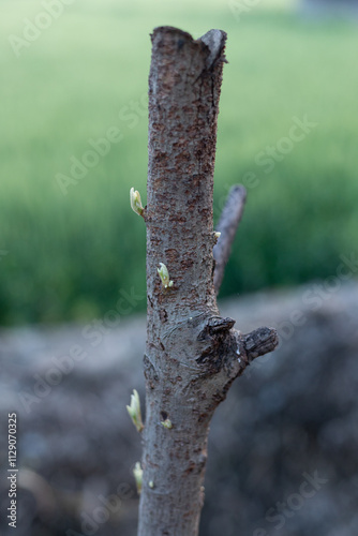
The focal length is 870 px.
**For my lab report, what is the width of the tree branch @ (227, 231)?**
0.9 centimetres, roughly.

**the pale green sprout @ (135, 411), width**
Roughly 0.5 centimetres.

**Measure the pale green sprout @ (135, 411) for me, longest side.**
It's about 1.7 centimetres long.

**distance from the tree branch @ (227, 231) to the pale green sprout @ (135, 411)?**
Looks like 9.6 centimetres.

**Estimate the camera's range to the tree branch @ (227, 231).**
40.0 centimetres or so.

